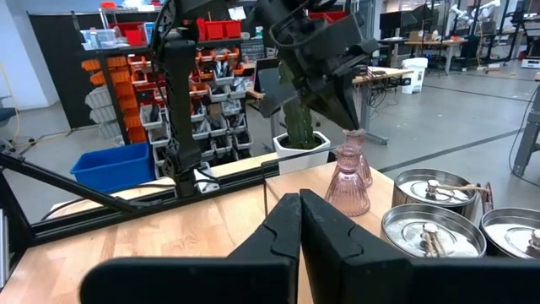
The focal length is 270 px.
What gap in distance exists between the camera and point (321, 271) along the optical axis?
0.073 m

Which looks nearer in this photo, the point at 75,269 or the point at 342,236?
the point at 342,236

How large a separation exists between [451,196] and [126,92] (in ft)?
9.301

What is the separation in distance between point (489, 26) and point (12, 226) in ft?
23.981

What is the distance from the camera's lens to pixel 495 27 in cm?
532.4

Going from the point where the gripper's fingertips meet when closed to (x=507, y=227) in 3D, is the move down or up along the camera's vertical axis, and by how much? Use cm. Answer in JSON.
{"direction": "down", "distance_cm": 4.6}

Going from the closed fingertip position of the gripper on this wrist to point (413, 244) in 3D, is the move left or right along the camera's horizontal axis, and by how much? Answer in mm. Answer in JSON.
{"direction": "right", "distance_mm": 107}

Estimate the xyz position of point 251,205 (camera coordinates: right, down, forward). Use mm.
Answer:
(-54, 132, 698)

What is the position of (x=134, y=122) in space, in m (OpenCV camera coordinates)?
(-1.359, -0.307, 2.670)

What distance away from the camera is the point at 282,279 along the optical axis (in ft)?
0.113

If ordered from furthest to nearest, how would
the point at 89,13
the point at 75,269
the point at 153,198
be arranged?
the point at 89,13
the point at 153,198
the point at 75,269

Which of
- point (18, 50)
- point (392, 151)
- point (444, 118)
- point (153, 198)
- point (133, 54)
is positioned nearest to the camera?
point (153, 198)

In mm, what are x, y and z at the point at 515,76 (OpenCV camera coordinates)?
(4729, -1505, 5221)

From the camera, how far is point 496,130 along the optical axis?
3.148 meters

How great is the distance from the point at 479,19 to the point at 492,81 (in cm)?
126.7

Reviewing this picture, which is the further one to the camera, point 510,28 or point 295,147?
point 510,28

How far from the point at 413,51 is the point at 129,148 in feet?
18.595

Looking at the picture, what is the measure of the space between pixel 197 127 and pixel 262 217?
197.9 centimetres

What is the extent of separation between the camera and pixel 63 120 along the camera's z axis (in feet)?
16.105

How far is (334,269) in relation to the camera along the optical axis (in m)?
0.062

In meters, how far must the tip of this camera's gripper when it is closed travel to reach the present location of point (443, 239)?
0.184

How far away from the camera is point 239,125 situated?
102.77 inches

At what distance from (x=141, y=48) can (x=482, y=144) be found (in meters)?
3.418

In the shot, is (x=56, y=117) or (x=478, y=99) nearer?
(x=478, y=99)

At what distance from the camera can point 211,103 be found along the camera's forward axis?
8.233 feet

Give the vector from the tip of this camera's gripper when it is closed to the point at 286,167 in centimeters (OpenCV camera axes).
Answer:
(2.5, 1.6, 57.1)

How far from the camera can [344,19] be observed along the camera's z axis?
0.300m
